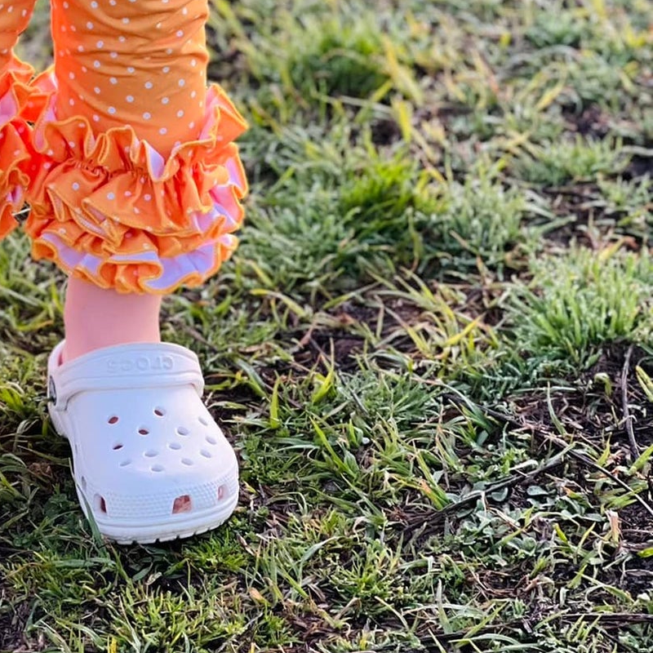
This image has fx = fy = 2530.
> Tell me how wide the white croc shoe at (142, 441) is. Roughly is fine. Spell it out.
seven centimetres
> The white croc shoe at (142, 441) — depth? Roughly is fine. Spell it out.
one hundred twenty-three centimetres
